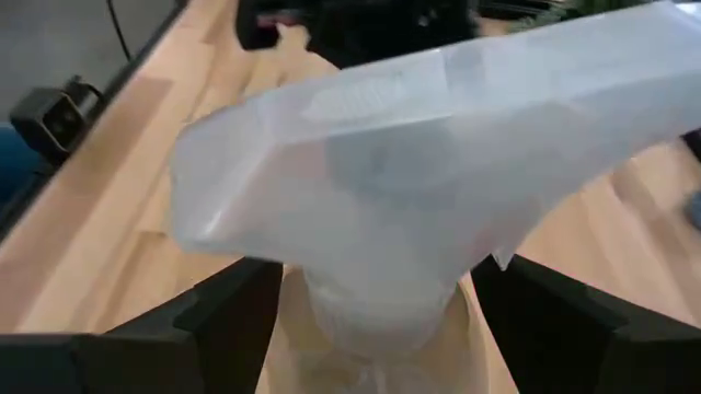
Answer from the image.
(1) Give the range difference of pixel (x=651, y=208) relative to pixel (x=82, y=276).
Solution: Close to 12.2 cm.
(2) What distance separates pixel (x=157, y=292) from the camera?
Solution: 28.5 cm from the camera.
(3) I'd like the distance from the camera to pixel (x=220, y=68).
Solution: Close to 48.6 cm.
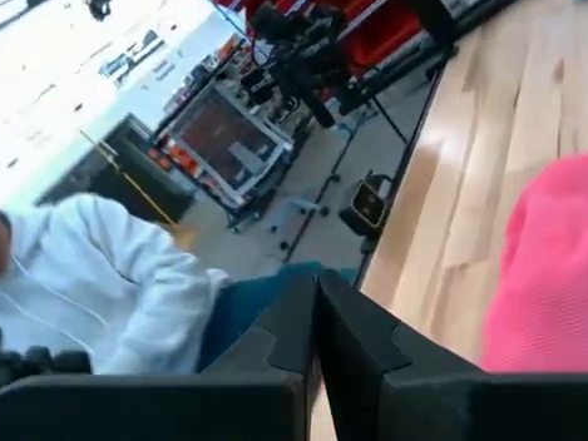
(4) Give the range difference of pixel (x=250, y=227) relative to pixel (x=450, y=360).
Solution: Close to 448.3 cm.
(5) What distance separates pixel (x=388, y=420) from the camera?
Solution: 5.8 cm from the camera.
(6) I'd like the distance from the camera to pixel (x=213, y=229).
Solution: Close to 454.5 cm.
